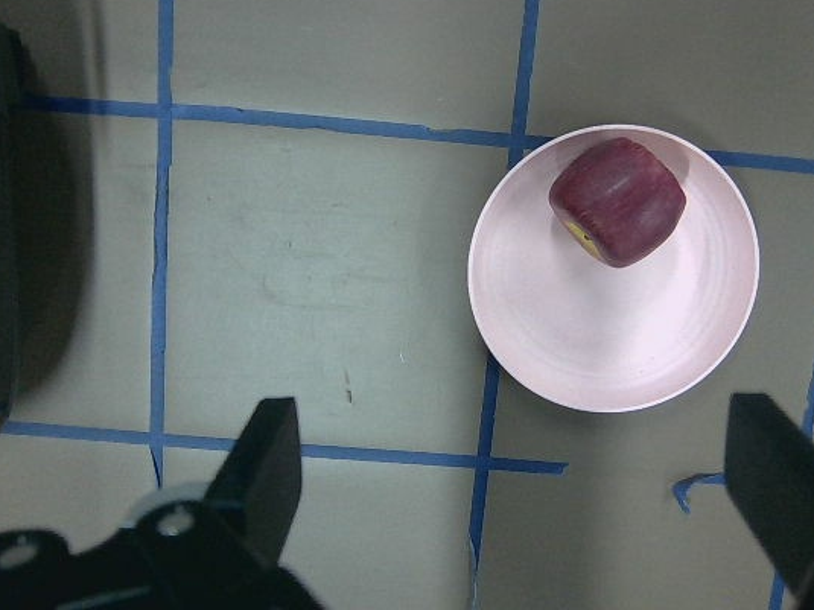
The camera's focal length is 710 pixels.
[request] When packing items in order from the camera's right side to its left side, would the gripper be packed after the apple?
[reply] yes
[request] To centre the apple in view, should the wrist camera pan left or right?
[reply] right
[request] If the robot turns its camera a little to the left, does the bowl at [597, 336] move toward the middle of the view?
[reply] no
